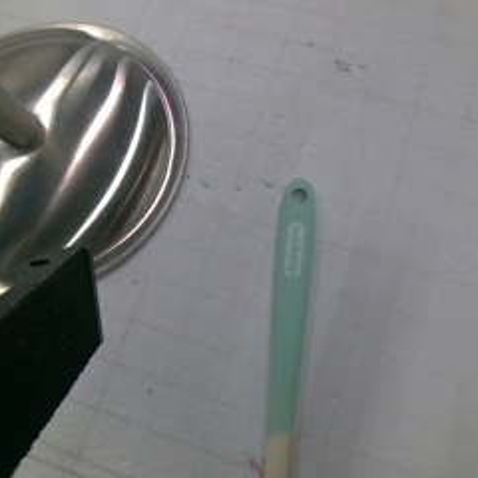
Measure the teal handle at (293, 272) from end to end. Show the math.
True size ≈ 10.9 cm
Endpoints: (281, 434), (300, 179)
Size in the image = √((300 − 281)² + (434 − 179)²) = 256 px
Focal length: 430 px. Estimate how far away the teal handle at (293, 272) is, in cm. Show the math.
Depth = focal length × true size / size in the image = 430 × 10.9 / 256 = 18.3 cm
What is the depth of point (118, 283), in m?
0.195
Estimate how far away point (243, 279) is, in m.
0.192
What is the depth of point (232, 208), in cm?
20.1
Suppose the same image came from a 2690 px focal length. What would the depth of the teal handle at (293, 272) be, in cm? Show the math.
Depth = focal length × true size / size in the image = 2690 × 10.9 / 256 = 114.5 cm
